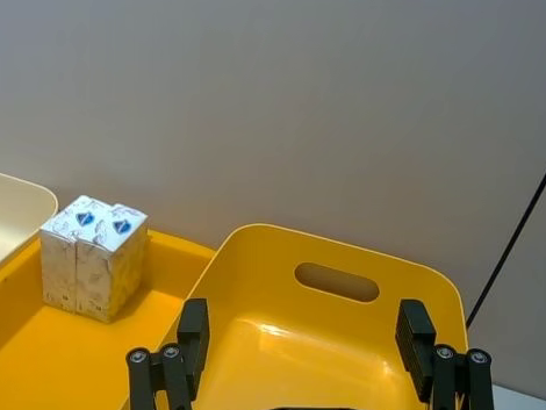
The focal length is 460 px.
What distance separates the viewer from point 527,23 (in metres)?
0.288

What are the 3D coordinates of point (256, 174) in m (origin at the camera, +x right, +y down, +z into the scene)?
(-0.015, -0.026, 0.404)

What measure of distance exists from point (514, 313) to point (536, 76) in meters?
0.208

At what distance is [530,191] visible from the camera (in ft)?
1.114

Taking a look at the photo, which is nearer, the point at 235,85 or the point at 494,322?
the point at 235,85

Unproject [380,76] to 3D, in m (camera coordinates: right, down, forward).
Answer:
(0.077, -0.093, 0.331)

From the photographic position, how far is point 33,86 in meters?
0.427

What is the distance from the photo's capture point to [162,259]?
0.458 metres

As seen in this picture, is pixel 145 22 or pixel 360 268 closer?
pixel 145 22

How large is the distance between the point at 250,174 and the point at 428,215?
6.10 inches

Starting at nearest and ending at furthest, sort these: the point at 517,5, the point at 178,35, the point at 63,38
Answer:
the point at 517,5 → the point at 178,35 → the point at 63,38

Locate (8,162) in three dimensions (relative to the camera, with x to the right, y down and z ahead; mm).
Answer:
(-282, -46, 487)

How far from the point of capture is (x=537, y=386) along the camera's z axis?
429 millimetres

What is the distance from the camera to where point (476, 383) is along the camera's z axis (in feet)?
0.447

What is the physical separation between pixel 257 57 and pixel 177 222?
0.188m

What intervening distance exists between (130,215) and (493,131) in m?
0.310

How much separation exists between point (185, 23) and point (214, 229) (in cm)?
18.8

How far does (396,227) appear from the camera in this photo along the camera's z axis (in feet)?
1.275

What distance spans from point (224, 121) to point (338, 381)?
10.29 inches

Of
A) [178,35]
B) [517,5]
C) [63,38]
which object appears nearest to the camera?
[517,5]

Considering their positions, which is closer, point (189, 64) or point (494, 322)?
point (189, 64)

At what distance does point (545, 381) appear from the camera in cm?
42.3

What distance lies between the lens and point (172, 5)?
35.1 centimetres
